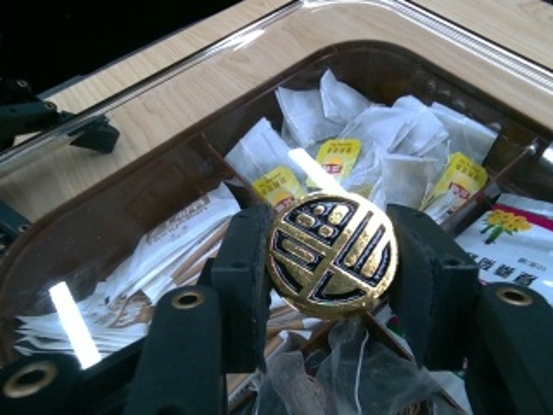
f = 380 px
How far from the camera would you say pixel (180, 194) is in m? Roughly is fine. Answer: About 0.23 m.
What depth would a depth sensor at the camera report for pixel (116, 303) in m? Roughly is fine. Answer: About 0.18 m.
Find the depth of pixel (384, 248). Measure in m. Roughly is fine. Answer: About 0.08 m.
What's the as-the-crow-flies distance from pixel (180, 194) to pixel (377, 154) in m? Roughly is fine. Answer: About 0.12 m.
